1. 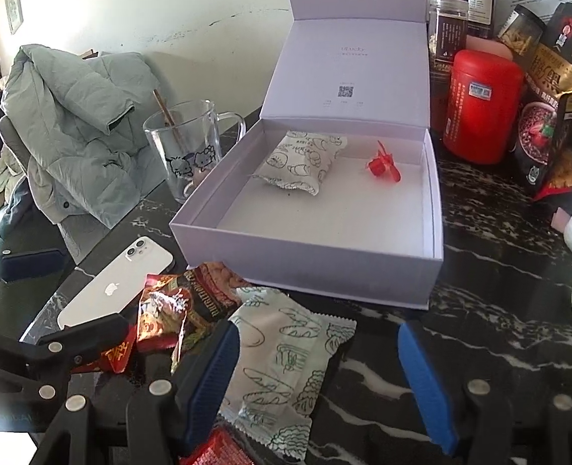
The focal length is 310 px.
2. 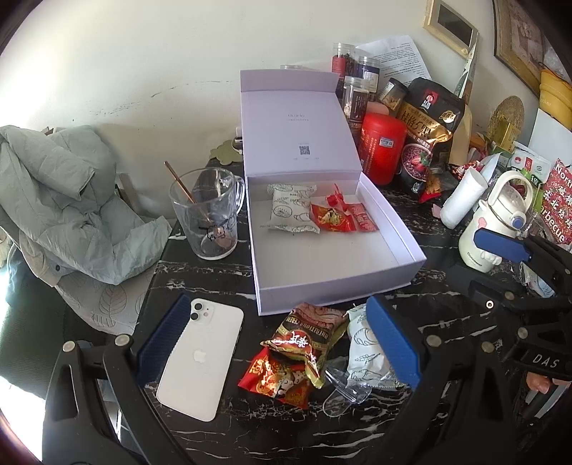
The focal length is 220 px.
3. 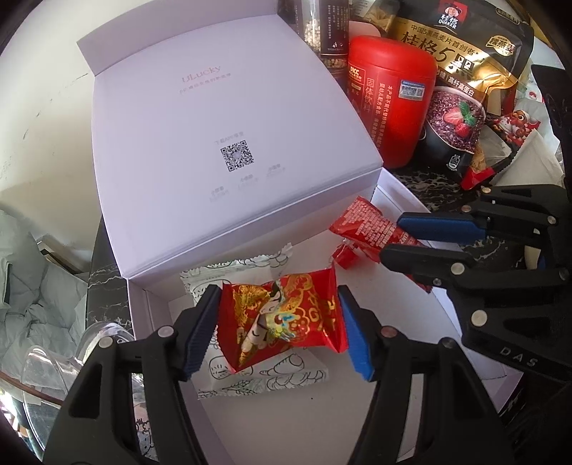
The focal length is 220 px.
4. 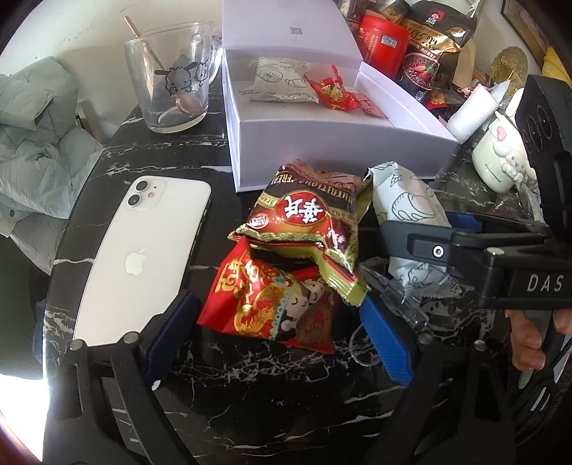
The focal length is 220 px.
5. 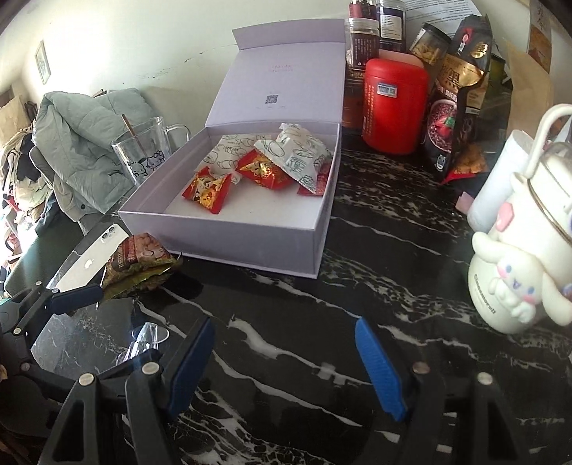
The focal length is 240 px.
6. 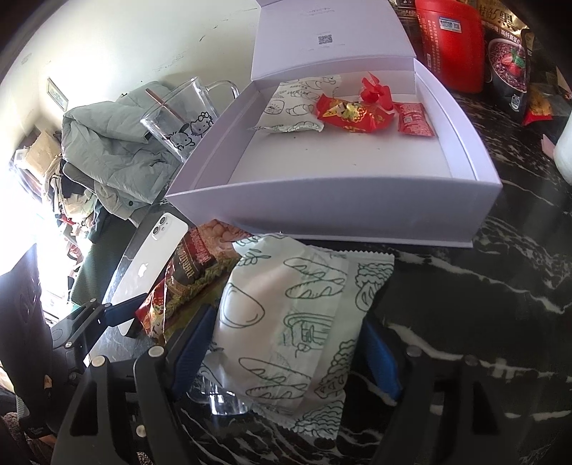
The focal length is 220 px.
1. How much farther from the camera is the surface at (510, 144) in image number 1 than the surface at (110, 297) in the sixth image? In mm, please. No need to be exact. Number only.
119
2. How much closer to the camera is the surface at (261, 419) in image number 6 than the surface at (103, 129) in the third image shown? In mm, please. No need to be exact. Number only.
20
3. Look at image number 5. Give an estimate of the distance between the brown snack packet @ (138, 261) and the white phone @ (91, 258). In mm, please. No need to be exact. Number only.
143
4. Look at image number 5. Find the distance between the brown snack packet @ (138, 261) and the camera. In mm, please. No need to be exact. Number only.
195
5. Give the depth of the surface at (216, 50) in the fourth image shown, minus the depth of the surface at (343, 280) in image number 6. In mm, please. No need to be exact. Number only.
85
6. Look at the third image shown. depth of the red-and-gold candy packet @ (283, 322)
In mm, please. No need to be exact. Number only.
100
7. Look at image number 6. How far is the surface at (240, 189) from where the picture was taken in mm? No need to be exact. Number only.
123
